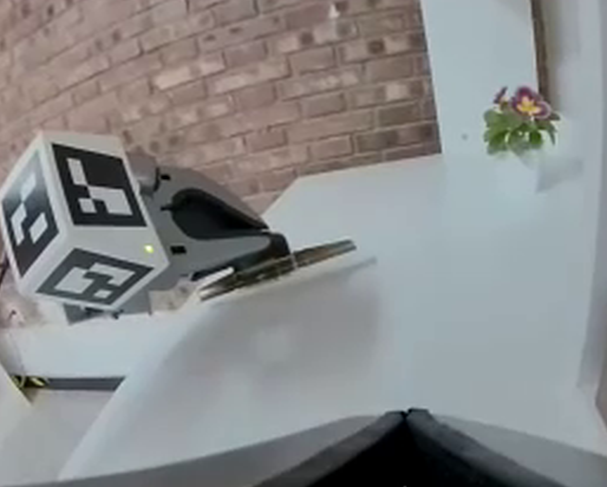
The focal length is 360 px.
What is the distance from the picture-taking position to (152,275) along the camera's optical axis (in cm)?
22.0

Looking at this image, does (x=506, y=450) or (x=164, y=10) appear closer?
(x=506, y=450)

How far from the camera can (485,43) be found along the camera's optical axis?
0.624 m

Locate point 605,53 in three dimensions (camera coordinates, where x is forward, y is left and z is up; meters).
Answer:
(0.084, -0.100, 0.068)

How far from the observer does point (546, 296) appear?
0.246m

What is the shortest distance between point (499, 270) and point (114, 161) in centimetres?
32.3

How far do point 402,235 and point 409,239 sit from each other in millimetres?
19

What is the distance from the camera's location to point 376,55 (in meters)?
0.819

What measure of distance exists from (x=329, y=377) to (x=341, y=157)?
0.776 metres

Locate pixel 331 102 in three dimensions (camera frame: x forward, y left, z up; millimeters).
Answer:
(898, -62, 366)

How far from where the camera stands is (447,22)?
62.7 cm

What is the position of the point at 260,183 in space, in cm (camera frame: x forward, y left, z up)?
(104.3, 12.5, 17.1)

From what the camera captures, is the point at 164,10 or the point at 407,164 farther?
the point at 164,10

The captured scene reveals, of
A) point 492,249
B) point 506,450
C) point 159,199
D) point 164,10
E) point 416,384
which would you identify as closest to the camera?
point 506,450

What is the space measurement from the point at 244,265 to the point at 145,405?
15.0cm

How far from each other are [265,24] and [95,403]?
5.586 feet

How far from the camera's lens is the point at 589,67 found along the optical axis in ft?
0.310

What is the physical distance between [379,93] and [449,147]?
249 mm

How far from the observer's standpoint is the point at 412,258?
0.378 metres

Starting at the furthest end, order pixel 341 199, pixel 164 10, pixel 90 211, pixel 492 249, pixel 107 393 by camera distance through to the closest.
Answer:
pixel 107 393
pixel 164 10
pixel 341 199
pixel 492 249
pixel 90 211

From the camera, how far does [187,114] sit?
100.3 cm

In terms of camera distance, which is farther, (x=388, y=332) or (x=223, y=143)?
(x=223, y=143)

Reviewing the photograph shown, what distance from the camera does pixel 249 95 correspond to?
93.9 cm
